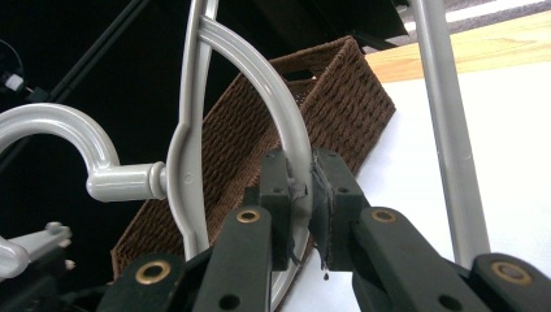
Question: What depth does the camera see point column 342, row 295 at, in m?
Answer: around 0.267 m

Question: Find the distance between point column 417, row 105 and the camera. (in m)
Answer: around 0.334 m

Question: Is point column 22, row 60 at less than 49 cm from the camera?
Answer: no

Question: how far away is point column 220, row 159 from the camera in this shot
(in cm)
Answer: around 51.2 cm

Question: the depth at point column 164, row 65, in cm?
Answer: around 76.8 cm

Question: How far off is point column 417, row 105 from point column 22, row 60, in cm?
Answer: around 81.7 cm

